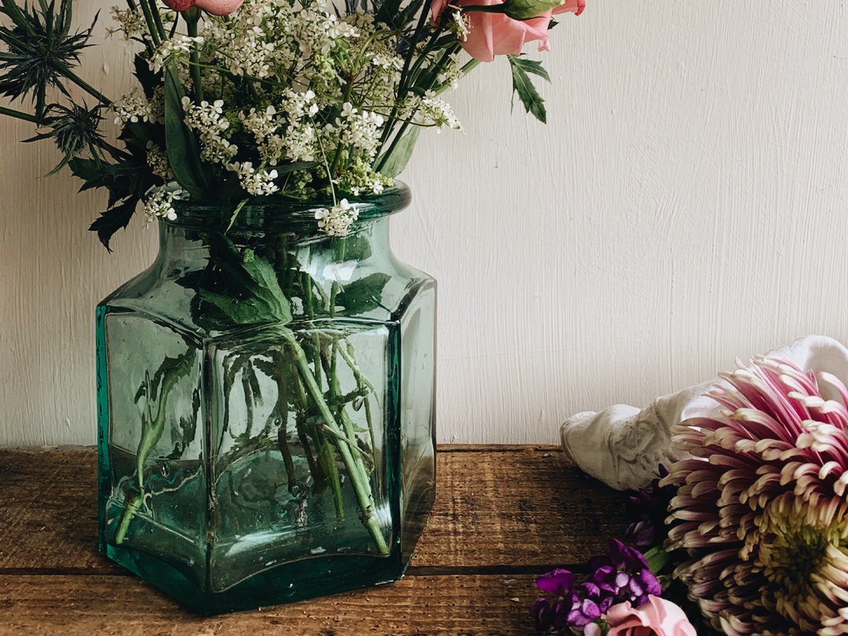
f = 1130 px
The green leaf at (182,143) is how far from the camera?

approximately 41.9 cm

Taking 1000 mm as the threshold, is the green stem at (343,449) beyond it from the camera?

no

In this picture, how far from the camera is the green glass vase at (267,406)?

approximately 45.1 cm

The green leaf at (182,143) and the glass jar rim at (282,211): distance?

approximately 4.5 cm

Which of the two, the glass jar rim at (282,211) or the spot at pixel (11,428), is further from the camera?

the spot at pixel (11,428)

